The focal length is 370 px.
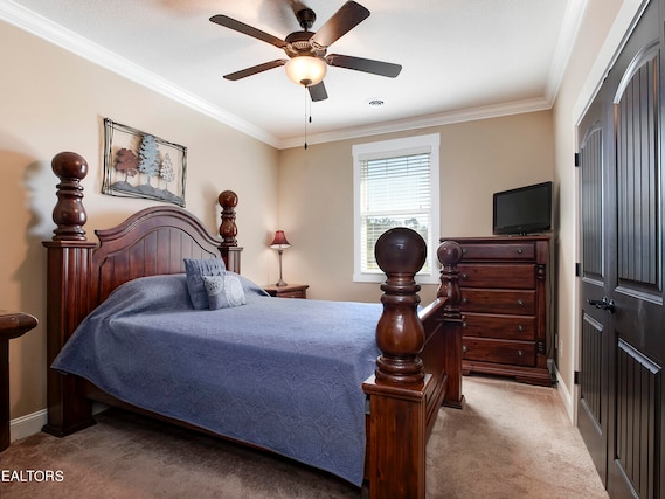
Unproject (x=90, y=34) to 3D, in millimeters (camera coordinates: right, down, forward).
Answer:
(-1648, -1466, 2513)

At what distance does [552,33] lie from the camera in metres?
2.54

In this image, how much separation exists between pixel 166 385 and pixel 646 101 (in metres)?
2.39

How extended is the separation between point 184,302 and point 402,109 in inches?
112

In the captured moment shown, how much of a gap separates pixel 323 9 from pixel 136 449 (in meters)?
2.81

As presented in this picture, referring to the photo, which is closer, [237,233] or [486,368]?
[486,368]

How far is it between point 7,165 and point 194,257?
1.49 metres

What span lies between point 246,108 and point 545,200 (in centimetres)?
299

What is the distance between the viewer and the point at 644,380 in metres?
1.28

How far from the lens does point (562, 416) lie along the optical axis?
98.6 inches

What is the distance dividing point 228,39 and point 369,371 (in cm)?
238

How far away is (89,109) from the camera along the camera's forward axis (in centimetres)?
266

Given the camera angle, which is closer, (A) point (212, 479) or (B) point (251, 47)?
(A) point (212, 479)

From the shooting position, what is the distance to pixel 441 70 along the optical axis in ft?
10.0

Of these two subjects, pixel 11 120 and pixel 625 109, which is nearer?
pixel 625 109

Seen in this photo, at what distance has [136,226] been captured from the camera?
285cm

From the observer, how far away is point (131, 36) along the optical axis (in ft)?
8.36

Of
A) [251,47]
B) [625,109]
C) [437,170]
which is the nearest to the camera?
[625,109]

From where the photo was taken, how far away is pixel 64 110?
2.51 meters

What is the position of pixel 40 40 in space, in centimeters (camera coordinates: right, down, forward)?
(-188, -135, 237)

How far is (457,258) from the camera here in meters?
2.59

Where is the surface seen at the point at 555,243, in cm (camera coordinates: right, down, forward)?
(204, -5, 339)

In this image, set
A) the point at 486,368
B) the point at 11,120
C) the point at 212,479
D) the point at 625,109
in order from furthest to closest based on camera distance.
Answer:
the point at 486,368, the point at 11,120, the point at 212,479, the point at 625,109
